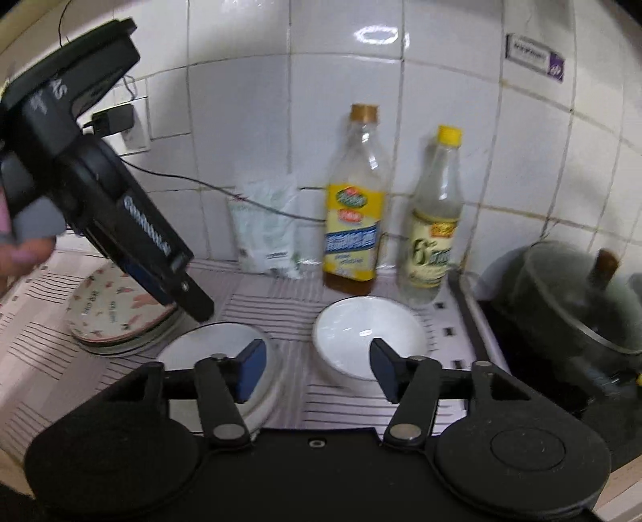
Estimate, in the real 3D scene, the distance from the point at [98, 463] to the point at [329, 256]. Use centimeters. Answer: Roughly 37.3cm.
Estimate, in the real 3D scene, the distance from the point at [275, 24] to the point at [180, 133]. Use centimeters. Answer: Roughly 21.6cm.
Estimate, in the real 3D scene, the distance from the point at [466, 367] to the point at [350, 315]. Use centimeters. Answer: Roughly 15.1cm.
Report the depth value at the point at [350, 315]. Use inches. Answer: 12.5in or so.
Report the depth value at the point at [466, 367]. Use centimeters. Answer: About 30.0cm.
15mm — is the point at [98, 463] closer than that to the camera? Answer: Nope
